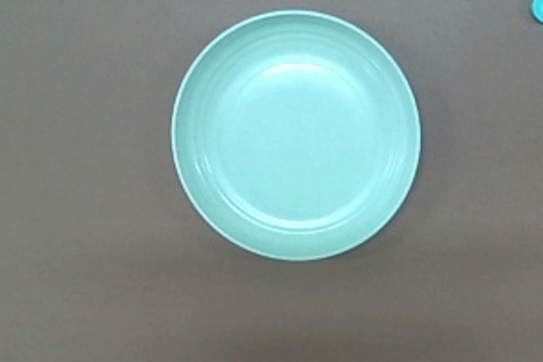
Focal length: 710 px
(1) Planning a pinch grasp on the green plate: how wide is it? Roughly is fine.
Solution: 196 mm.
